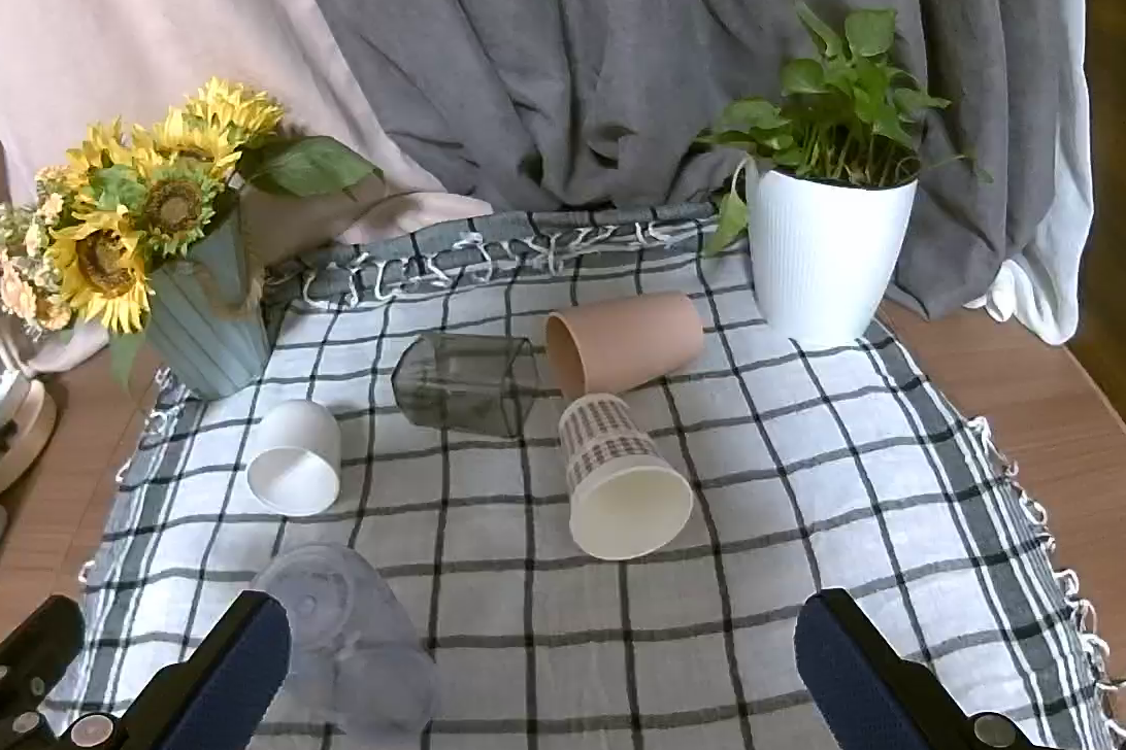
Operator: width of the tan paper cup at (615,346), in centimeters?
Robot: About 6.6 cm
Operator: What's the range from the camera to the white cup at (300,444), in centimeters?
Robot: About 40.3 cm
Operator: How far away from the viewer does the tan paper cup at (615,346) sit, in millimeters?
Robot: About 442 mm
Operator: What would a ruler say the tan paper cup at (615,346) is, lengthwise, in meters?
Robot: About 0.121 m
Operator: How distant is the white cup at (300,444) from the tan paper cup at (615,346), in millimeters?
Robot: About 226 mm
